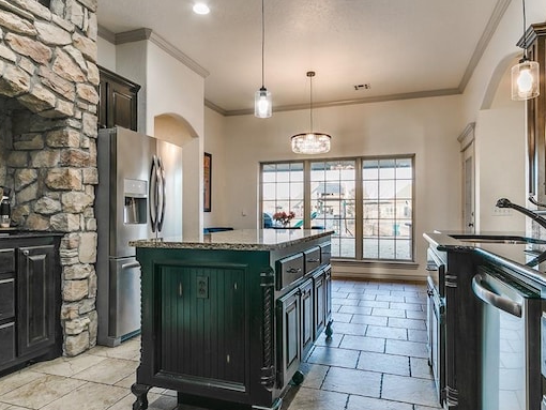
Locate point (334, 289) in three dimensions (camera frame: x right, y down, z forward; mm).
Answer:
(922, 1259, 5363)

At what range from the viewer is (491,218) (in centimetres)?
436

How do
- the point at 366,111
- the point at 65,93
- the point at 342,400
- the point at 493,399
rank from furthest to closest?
the point at 366,111 → the point at 65,93 → the point at 342,400 → the point at 493,399

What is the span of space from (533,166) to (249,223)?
5017 millimetres

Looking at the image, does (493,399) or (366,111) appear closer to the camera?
(493,399)

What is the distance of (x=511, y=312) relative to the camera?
43.8 inches

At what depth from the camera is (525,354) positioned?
1.04m

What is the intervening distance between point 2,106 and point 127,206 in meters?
1.30

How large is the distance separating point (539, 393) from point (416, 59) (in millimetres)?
4606

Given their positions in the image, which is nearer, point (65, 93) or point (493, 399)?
point (493, 399)

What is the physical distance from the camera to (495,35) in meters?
3.79

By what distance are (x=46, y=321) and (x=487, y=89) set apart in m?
4.90

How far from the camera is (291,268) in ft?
7.07

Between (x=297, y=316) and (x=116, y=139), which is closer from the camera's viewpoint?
(x=297, y=316)

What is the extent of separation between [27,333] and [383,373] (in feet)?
8.62

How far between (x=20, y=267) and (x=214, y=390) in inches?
69.7

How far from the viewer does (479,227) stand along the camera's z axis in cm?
451

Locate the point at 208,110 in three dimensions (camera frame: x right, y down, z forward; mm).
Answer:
(-1179, -1727, 6656)

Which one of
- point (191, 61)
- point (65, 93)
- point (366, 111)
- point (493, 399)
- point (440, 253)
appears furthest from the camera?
point (366, 111)

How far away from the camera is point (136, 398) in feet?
7.32

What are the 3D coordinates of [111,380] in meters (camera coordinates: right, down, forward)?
(-1.11, 1.21, 2.54)

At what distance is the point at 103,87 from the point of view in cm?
357

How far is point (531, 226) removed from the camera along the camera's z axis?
9.07 feet
